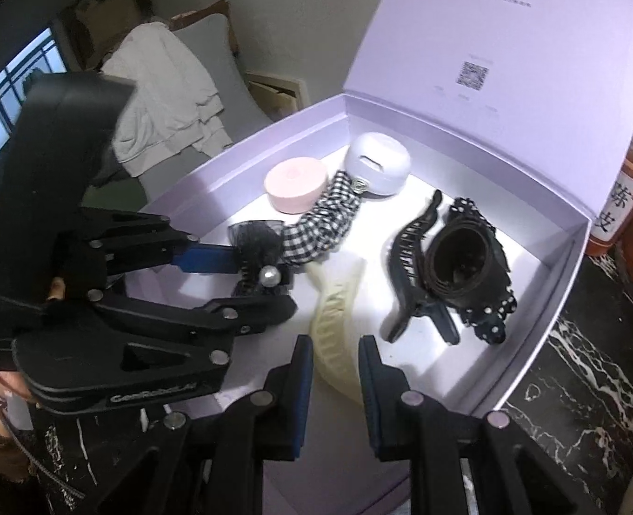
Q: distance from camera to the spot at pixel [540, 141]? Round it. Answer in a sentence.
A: The spot at pixel [540, 141] appears at a camera distance of 12 centimetres.
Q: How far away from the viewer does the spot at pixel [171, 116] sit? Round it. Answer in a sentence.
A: The distance from the camera to the spot at pixel [171, 116] is 64 centimetres.
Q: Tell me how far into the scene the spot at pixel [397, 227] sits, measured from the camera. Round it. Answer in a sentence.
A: The range from the camera to the spot at pixel [397, 227] is 19 centimetres.
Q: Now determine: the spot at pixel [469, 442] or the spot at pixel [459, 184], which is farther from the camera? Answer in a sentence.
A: Between the spot at pixel [469, 442] and the spot at pixel [459, 184], the more distant from the lens is the spot at pixel [459, 184].
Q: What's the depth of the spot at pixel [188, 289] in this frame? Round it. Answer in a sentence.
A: The depth at the spot at pixel [188, 289] is 20 centimetres.
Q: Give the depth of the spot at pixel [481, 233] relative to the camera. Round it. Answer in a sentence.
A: The spot at pixel [481, 233] has a depth from the camera of 12 centimetres.
